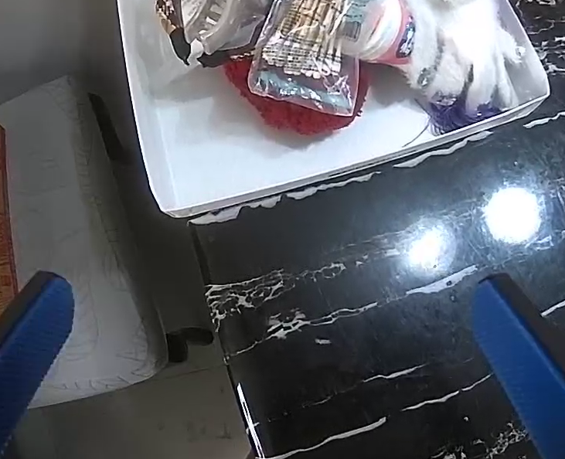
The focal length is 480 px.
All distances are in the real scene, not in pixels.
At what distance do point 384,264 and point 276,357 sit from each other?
103mm

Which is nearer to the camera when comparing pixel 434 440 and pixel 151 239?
pixel 434 440

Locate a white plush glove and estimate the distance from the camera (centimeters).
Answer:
[459,9], 29.7 centimeters

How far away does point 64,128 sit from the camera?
0.671 m

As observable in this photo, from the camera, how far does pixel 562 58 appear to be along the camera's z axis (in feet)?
1.225

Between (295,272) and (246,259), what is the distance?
0.122 ft

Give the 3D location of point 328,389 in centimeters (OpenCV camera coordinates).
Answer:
(3.3, 11.8, 33.3)

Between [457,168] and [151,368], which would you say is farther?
[151,368]

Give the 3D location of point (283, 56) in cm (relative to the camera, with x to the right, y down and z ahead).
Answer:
(0.1, -10.4, 27.3)

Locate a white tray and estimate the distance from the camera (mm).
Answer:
[212, 179], 353 mm

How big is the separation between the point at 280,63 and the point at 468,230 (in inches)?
7.61

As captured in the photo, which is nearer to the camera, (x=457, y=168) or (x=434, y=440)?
(x=434, y=440)

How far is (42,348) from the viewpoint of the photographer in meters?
0.096

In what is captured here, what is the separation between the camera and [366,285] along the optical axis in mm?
345

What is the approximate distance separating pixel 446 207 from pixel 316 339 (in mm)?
140

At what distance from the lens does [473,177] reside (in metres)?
0.356

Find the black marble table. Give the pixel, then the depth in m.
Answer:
(444, 334), 0.338 m

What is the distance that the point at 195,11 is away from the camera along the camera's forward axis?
285 mm

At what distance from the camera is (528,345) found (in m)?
0.085

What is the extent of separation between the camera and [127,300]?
0.639 metres
